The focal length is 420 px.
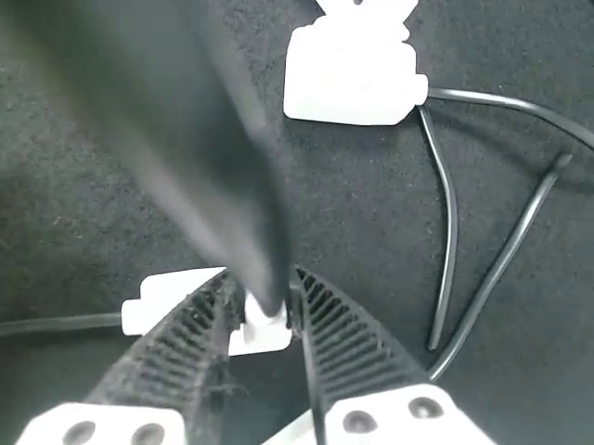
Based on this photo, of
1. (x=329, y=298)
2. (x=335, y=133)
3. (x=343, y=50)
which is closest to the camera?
(x=329, y=298)

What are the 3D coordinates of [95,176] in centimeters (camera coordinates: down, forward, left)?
(-1.5, 15.7, 7.3)

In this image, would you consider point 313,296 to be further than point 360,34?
No

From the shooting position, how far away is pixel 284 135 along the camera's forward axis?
0.168 m

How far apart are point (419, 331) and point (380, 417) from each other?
3.95 inches

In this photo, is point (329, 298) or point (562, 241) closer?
point (329, 298)

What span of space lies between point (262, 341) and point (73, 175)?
3.67 inches

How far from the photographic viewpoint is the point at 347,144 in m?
0.171

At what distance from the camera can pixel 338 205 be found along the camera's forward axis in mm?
168

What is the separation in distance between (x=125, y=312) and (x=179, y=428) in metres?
0.083

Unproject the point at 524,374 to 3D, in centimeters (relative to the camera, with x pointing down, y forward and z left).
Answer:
(6.4, 17.1, -9.4)

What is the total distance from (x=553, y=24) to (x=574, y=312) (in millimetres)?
128

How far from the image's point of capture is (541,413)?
0.170 metres

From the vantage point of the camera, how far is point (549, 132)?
184 mm

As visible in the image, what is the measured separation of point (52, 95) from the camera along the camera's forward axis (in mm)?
158

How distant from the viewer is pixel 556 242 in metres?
0.179

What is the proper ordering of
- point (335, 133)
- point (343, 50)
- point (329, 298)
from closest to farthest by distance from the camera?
1. point (329, 298)
2. point (343, 50)
3. point (335, 133)

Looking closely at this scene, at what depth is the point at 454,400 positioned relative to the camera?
166 millimetres

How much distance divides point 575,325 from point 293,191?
0.130m

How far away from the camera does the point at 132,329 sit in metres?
0.144

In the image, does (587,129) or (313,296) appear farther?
(587,129)

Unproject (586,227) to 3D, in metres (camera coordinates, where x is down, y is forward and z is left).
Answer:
(0.005, 0.181, -0.126)
